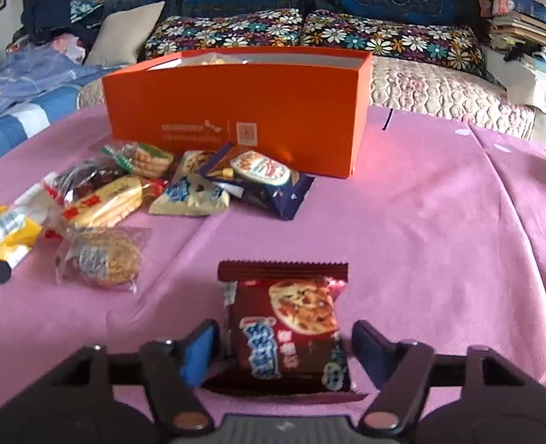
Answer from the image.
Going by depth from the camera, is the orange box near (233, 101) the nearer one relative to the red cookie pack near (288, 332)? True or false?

false

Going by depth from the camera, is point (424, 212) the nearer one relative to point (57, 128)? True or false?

true

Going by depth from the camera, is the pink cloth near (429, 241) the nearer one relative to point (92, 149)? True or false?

true

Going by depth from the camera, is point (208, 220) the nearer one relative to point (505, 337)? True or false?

false

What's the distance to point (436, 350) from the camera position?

It's roughly 14.8 centimetres from the lens.

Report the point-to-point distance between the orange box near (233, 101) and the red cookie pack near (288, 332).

My estimate is 22.3 centimetres.

